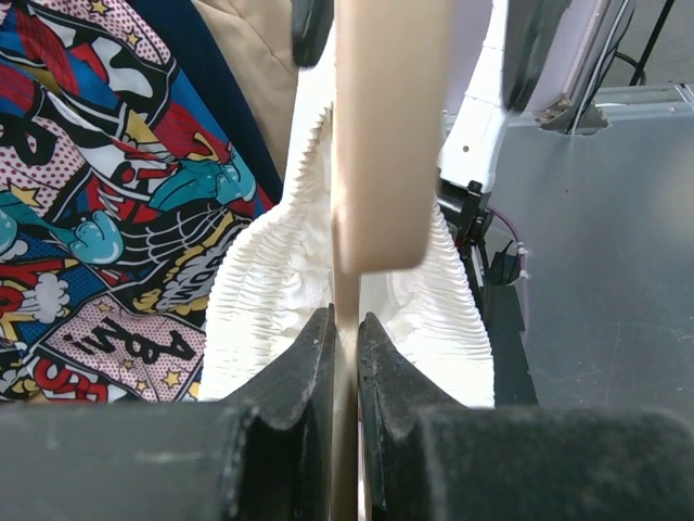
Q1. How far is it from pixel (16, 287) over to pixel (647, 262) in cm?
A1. About 71.6 centimetres.

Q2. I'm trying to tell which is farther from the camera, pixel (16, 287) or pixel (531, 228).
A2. Pixel (531, 228).

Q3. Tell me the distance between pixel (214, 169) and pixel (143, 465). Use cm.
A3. About 36.3 centimetres.

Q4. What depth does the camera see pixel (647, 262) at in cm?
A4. About 60.2 centimetres.

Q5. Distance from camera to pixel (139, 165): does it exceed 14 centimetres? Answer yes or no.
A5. Yes.

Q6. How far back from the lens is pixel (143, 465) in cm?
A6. About 3.1 centimetres.

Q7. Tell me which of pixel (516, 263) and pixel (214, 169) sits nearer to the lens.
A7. Pixel (214, 169).

